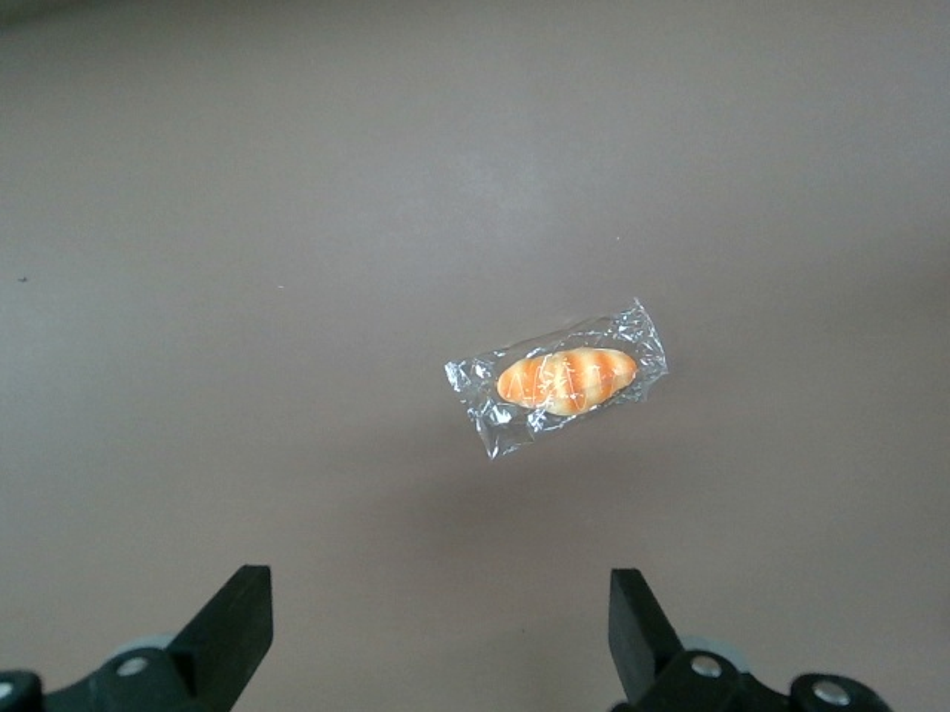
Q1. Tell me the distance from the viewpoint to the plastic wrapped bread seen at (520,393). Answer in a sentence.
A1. From where the picture was taken, the plastic wrapped bread seen at (520,393) is about 57.1 centimetres away.

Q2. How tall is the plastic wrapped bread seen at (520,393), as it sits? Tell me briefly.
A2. The plastic wrapped bread seen at (520,393) stands 2.4 centimetres high.

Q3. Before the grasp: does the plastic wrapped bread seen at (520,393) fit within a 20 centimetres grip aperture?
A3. yep

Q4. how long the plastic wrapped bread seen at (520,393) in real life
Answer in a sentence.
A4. The maximum extent of the plastic wrapped bread seen at (520,393) is roughly 20.3 centimetres.

